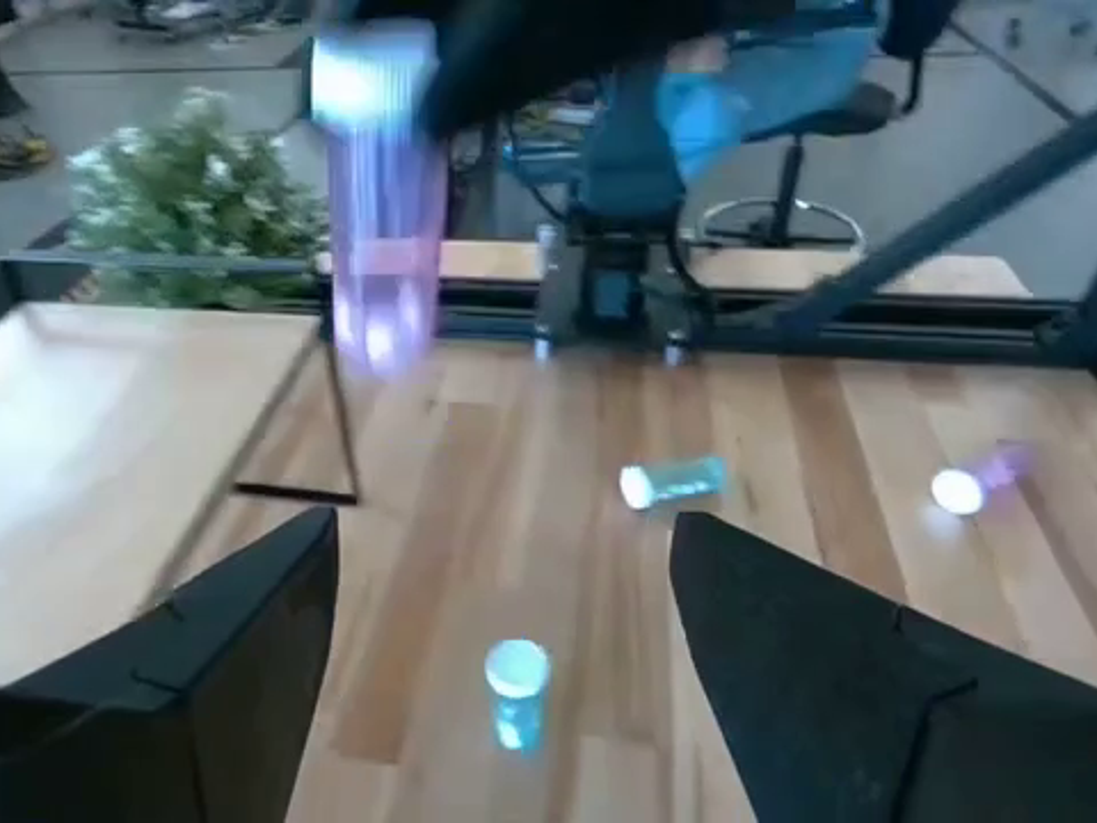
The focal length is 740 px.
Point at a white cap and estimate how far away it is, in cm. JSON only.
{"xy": [517, 664], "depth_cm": 33.7}
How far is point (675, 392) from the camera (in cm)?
57.8
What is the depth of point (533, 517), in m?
0.488
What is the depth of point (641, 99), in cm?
54.1
